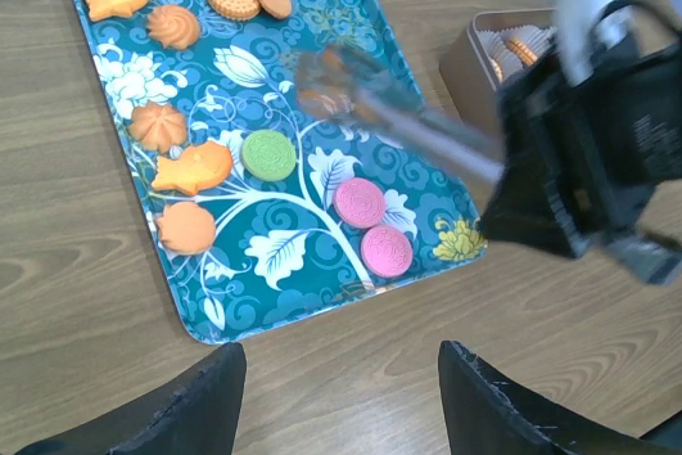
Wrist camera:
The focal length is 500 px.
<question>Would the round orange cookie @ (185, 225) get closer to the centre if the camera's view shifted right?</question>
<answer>no</answer>
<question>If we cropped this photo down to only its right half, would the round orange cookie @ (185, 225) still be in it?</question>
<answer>no</answer>
